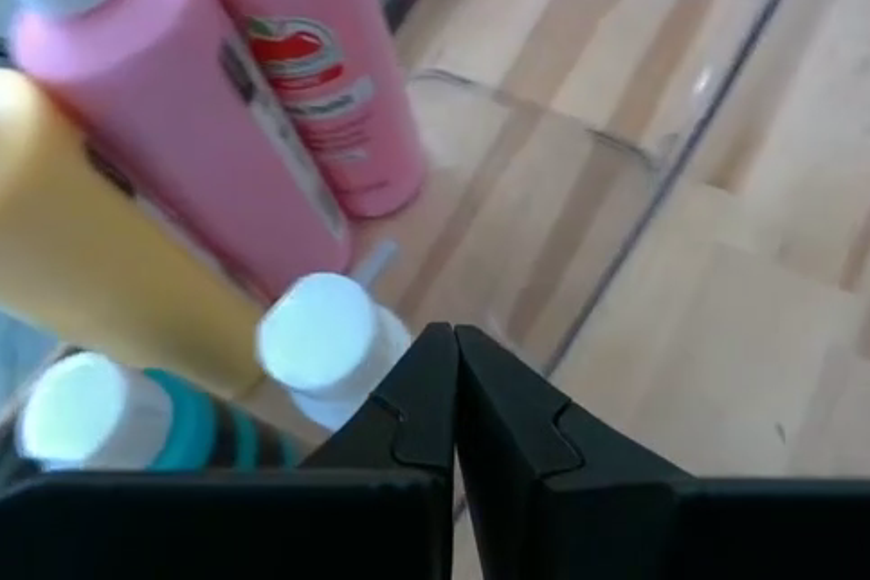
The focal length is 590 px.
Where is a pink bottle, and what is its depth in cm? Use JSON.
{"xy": [126, 40], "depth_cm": 12.8}
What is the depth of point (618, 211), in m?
0.24
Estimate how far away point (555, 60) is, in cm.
28.0
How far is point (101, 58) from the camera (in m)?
0.13
